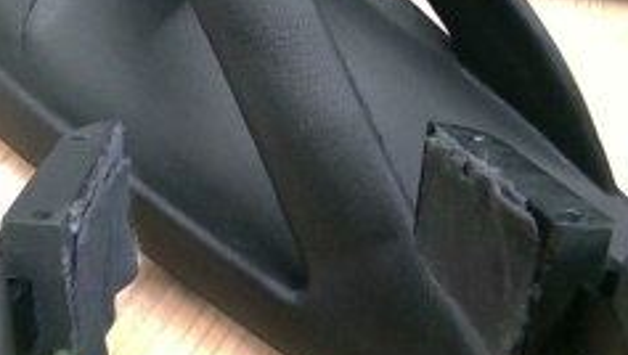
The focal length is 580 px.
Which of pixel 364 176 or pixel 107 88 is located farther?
pixel 107 88

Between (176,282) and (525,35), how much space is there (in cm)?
11.1

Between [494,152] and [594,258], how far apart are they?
0.024m

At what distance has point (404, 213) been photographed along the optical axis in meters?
0.118

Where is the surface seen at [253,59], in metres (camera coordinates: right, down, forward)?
(-0.013, -0.024, 0.117)

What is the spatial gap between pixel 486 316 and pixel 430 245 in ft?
0.086

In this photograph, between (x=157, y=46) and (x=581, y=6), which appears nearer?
(x=157, y=46)

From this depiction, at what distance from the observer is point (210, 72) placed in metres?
0.149

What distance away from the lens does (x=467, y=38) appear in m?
0.168

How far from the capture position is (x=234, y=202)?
13.2 centimetres

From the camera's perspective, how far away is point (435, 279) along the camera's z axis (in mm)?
118

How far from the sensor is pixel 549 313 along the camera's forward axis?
81 mm

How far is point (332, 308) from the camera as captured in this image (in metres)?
0.126

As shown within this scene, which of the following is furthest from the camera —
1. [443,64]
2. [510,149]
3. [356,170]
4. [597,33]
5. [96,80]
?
[597,33]

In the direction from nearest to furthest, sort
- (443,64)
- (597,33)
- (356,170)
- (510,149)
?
(510,149) < (356,170) < (443,64) < (597,33)

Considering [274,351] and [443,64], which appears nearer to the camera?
[274,351]

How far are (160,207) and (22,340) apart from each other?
6.1cm

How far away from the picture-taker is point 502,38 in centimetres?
16.4

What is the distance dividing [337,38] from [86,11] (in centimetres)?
7.1

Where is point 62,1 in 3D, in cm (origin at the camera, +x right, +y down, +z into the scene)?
(-6.7, -4.7, 14.4)

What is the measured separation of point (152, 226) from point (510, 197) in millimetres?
76

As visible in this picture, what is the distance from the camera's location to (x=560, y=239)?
0.076m

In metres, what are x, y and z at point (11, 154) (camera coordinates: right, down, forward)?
(-0.078, -0.006, 0.139)
